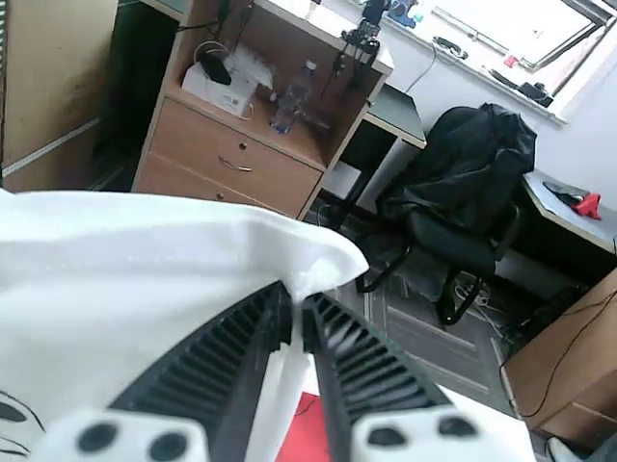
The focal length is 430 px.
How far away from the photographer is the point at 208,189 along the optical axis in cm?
153.2

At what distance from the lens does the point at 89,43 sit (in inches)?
53.39

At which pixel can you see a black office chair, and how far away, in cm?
(463, 221), 195.7 cm

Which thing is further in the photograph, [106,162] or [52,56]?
[106,162]

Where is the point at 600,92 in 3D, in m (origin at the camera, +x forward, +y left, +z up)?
(2.093, -1.361, 0.667)

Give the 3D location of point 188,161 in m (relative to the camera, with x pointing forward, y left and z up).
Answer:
(1.491, 0.440, 0.241)

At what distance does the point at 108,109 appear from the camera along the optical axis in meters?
1.702

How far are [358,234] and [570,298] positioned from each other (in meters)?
1.101

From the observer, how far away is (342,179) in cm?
239.3

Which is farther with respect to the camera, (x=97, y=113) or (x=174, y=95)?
(x=97, y=113)

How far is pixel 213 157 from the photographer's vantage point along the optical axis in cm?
147.1

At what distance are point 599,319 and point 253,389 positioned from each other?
2007mm

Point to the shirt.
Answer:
(146, 279)

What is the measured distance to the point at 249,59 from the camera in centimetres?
158.0

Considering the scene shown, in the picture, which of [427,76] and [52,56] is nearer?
[52,56]

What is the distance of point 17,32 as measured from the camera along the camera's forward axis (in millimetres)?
1031

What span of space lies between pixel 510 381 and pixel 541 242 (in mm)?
720

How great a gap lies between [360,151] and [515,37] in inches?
38.35

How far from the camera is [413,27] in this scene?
2.074 meters
